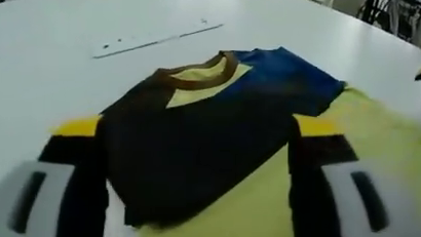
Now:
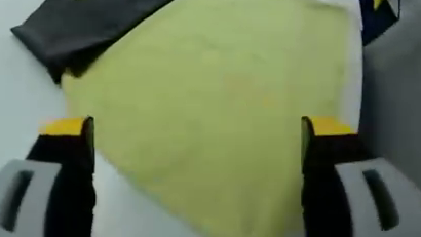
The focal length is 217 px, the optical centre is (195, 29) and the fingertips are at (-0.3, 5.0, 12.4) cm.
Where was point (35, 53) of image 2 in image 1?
[112, 181]
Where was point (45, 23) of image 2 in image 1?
[128, 135]
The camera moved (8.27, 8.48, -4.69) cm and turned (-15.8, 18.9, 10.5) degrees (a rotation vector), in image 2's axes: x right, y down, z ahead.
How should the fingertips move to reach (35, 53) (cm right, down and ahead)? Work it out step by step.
In image 1: (112, 181)
Lens distortion: too large to triangulate
Depth by eye ≈ 20.7 cm
Right of the camera ≈ -19.2 cm
Down from the camera ≈ 3.0 cm
From the fingertips = (right, down, depth) − fingertips = (-19.2, 3.0, 20.7) − (-0.3, 5.0, 12.4) = (-18.9, -2.0, 8.3) cm
Between the fingers? no
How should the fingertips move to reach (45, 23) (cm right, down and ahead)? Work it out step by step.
In image 1: (128, 135)
Lens distortion: too large to triangulate
Depth by eye ≈ 25.1 cm
Right of the camera ≈ -21.0 cm
Down from the camera ≈ -0.8 cm
From the fingertips = (right, down, depth) − fingertips = (-21.0, -0.8, 25.1) − (-0.3, 5.0, 12.4) = (-20.7, -5.8, 12.7) cm
Between the fingers? no
